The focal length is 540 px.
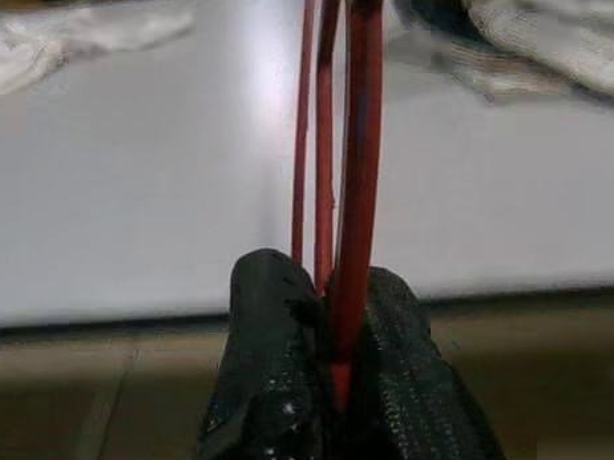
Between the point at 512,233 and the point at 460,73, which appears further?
the point at 460,73

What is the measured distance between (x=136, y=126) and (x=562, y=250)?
30.3 centimetres

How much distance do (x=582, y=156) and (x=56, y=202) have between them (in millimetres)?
305

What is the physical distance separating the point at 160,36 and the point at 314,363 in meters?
0.605

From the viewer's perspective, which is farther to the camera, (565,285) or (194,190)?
(194,190)

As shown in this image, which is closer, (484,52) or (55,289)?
(55,289)

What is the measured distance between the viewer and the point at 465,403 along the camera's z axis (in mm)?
63

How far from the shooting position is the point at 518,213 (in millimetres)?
270

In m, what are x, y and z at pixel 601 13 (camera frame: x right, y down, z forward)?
(0.203, -0.149, 0.382)

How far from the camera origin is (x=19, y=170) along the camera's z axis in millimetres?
361

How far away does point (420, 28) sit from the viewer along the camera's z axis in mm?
430

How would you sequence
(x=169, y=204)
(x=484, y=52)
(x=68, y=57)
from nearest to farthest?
(x=169, y=204) < (x=484, y=52) < (x=68, y=57)

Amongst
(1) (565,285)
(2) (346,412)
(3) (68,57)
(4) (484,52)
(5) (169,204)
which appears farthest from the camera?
(3) (68,57)

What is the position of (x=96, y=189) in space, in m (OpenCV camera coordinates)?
(-0.130, -0.025, 0.329)

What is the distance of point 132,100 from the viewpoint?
450mm

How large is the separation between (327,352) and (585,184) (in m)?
0.258

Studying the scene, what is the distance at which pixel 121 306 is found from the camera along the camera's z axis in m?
0.240

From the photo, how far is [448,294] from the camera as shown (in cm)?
23.1

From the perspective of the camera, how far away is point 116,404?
3.321 feet

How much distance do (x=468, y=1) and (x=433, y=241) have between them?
0.231 m

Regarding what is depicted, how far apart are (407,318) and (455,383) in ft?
0.036

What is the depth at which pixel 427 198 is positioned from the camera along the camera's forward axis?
28.7 cm

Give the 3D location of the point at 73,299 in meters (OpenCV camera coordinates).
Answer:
(-0.108, 0.032, 0.245)
